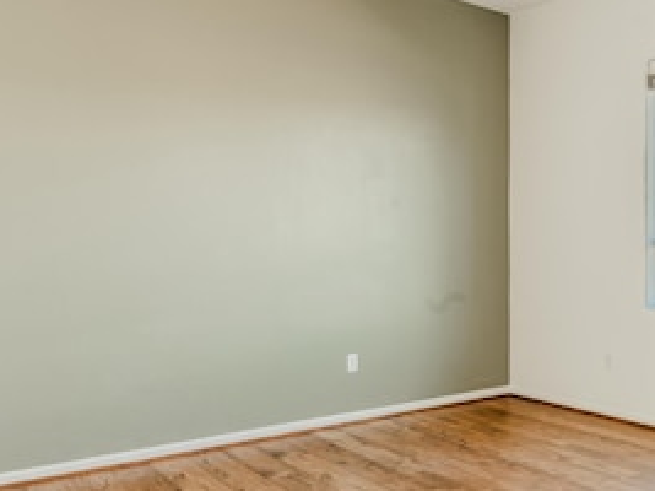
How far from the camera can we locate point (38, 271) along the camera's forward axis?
3890mm

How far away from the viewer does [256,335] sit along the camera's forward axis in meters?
4.39

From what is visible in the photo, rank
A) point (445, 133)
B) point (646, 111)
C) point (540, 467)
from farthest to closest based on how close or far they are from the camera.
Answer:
point (445, 133)
point (646, 111)
point (540, 467)

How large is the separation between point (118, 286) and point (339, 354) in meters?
1.33

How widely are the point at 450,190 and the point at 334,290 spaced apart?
1.12m

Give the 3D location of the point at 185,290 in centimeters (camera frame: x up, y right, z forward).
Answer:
(-25, -72, 422)

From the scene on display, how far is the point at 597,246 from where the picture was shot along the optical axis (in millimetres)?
4551

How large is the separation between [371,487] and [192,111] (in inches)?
86.8

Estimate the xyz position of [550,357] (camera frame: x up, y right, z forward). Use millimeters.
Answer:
(-795, 1574, 4946)

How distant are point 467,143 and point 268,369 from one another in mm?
2073

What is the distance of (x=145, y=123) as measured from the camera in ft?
13.5

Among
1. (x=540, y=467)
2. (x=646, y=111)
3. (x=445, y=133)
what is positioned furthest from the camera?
(x=445, y=133)

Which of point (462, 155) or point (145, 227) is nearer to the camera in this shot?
point (145, 227)

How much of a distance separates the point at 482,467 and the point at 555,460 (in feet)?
1.32

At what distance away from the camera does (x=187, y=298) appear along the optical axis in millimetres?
4221

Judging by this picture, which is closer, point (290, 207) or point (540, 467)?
point (540, 467)

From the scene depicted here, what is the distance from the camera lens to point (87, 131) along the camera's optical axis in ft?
13.1

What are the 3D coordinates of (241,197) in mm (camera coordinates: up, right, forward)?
(270, -445, 4359)

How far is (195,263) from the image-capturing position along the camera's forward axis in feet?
13.9

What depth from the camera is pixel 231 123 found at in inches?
171

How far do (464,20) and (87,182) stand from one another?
8.91 ft

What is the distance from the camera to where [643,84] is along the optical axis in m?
4.22

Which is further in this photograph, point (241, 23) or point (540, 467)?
point (241, 23)
